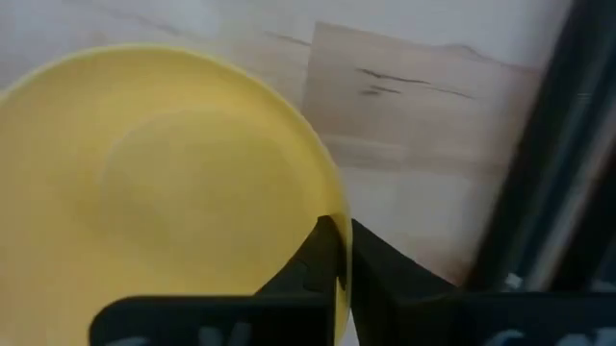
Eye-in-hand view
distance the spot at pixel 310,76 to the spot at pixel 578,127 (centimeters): 12
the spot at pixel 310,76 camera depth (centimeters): 13
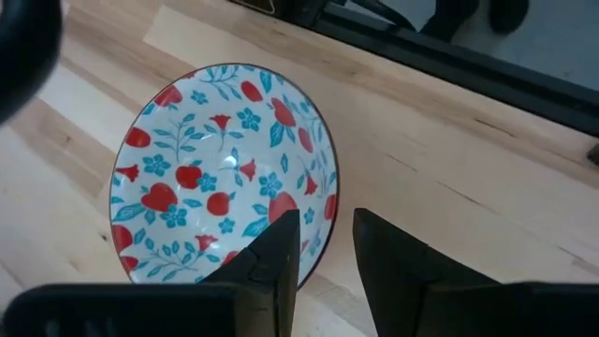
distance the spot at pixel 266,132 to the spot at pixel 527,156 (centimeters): 14
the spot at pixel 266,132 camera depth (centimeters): 17
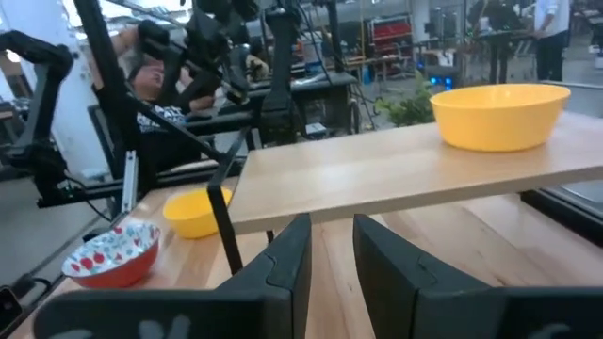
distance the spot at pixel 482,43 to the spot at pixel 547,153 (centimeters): 384
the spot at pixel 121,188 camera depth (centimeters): 76
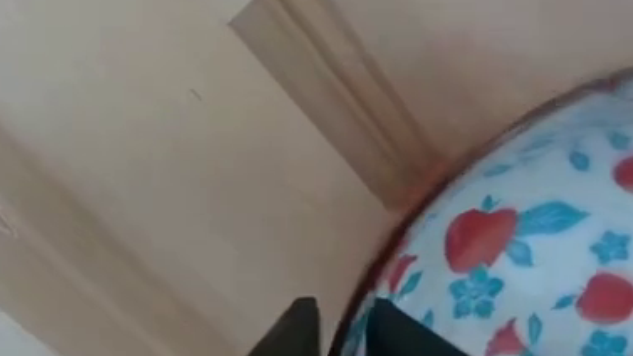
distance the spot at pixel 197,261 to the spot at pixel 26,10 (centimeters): 7
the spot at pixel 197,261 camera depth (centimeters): 13
